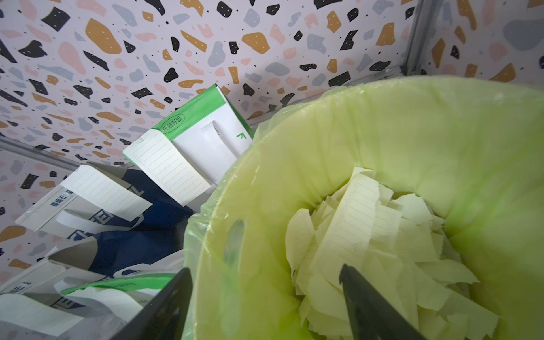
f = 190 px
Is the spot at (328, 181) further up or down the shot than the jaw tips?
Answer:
up
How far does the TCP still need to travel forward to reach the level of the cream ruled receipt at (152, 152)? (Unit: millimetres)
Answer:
238 mm
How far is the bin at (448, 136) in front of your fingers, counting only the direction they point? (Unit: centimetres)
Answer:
8.6 cm
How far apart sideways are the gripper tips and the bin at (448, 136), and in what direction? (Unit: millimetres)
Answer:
right: 144 mm
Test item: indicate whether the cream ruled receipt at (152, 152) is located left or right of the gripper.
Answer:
left
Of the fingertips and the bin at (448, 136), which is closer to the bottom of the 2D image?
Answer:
the fingertips
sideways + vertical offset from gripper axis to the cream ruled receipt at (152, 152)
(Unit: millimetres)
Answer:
left: 201 mm; down: 35 mm
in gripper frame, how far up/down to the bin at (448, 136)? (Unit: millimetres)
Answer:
up: 41 mm
